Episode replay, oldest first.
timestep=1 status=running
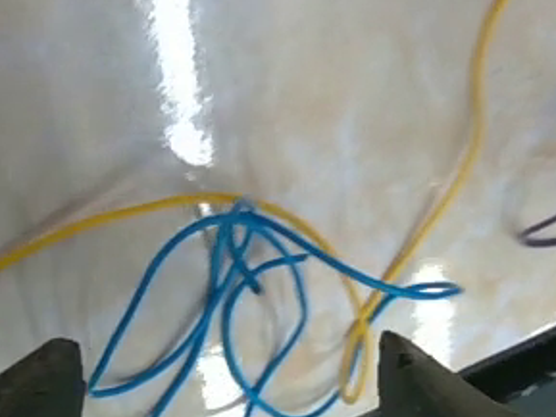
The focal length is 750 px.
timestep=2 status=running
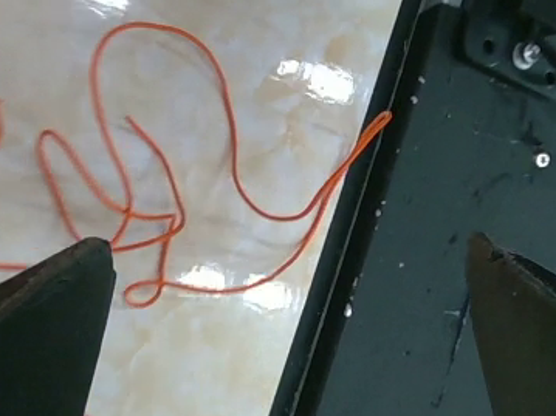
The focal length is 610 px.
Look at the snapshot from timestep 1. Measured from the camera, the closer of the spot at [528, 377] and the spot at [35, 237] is the spot at [35, 237].
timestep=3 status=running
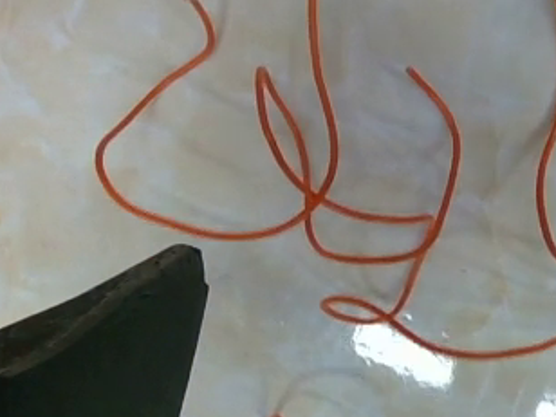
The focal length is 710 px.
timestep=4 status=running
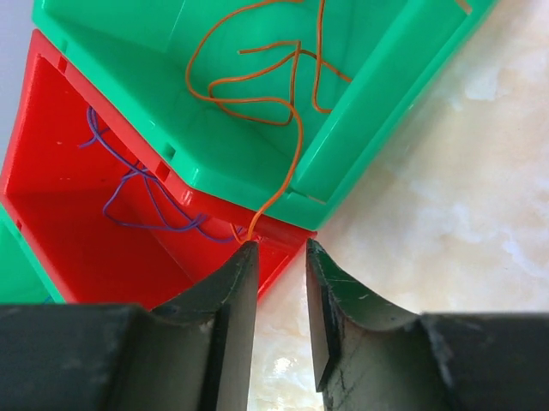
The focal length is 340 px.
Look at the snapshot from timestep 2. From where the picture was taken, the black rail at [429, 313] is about 28.9 cm away.
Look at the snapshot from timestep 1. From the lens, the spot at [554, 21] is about 21.0 cm away.
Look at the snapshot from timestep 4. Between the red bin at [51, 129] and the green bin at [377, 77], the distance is 21.2 cm.
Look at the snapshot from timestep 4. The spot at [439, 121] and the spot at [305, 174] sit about 6.8 cm from each other.
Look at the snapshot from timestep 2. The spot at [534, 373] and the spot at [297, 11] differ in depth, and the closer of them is the spot at [534, 373].
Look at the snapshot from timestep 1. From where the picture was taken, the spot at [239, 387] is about 19.4 cm away.
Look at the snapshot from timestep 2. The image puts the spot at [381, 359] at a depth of 28.3 cm.
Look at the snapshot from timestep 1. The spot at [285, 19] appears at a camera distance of 16.7 cm.
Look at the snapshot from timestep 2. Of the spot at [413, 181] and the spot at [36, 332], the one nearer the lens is the spot at [36, 332].
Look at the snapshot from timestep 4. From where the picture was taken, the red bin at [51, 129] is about 22.2 cm away.
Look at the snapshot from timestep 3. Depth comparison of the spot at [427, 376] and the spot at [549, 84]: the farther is the spot at [427, 376].
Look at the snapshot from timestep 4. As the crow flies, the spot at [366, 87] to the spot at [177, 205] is 17.0 cm.
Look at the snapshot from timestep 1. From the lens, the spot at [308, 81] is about 17.5 cm away.
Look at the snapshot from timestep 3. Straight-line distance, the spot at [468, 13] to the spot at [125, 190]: 11.3 cm.
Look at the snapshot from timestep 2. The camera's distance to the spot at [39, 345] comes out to 10.8 cm.
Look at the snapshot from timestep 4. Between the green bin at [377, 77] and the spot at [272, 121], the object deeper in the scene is the spot at [272, 121].
